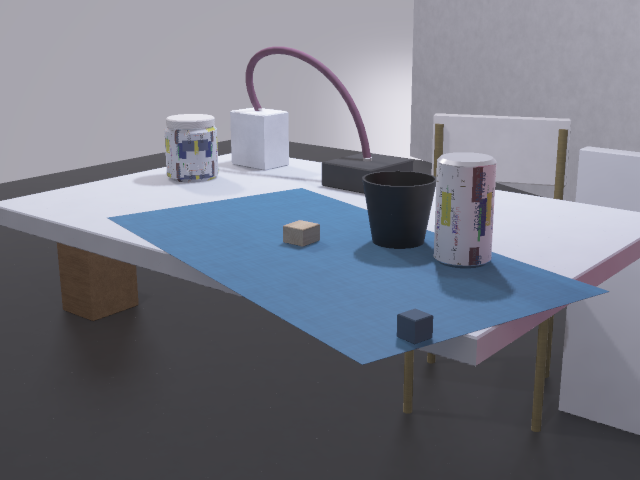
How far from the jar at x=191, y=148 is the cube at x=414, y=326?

28.6 inches

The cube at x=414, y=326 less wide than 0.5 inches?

No

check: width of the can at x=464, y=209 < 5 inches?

Yes

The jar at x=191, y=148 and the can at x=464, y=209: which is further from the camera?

The jar

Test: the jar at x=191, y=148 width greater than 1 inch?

Yes

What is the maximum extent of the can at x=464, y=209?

5.1 inches

